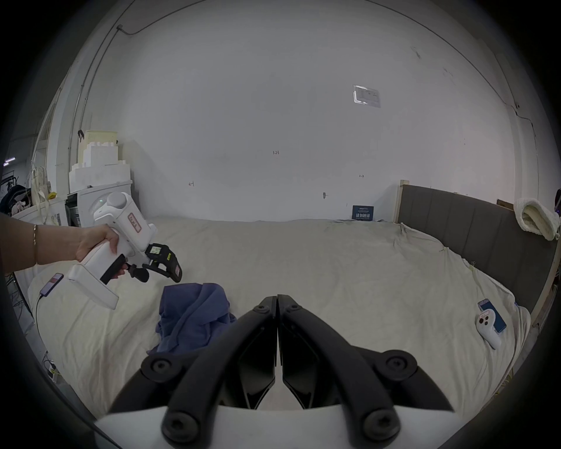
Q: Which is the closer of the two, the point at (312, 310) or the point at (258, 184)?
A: The point at (312, 310)
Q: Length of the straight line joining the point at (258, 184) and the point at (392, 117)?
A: Approx. 45.8 inches
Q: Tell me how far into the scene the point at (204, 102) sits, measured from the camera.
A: Approx. 36.9 inches
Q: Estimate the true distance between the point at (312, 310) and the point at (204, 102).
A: Approx. 55.8 inches
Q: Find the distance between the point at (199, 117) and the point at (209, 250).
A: Approx. 40.0 inches
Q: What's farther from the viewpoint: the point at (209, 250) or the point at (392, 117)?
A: The point at (392, 117)
